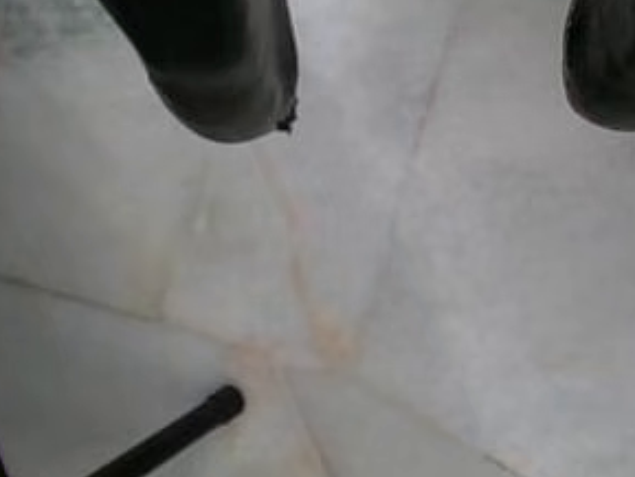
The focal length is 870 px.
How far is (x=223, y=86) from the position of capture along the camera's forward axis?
0.086 m

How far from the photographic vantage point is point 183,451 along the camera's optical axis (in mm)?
646

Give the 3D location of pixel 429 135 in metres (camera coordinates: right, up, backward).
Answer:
(0.078, 0.073, -0.605)

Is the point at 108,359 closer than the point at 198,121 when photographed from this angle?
No

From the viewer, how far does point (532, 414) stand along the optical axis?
61.9cm

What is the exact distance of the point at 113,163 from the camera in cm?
63.5

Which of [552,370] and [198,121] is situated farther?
[552,370]

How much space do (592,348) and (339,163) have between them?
0.220 m

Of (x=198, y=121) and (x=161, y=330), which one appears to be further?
(x=161, y=330)

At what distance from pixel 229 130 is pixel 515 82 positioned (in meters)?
0.523

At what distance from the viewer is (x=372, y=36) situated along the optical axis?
60.0cm

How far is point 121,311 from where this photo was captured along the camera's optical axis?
0.643m

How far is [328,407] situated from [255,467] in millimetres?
68

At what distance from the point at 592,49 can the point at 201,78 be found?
0.041 meters

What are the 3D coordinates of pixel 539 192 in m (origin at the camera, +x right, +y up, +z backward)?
(0.155, 0.033, -0.602)

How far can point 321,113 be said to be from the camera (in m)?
0.611

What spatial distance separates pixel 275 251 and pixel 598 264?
8.94 inches

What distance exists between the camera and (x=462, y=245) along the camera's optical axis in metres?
0.612

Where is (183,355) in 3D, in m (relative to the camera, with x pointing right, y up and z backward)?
(-0.094, -0.081, -0.641)

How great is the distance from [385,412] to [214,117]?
0.555 metres

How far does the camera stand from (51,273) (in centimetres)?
64.6
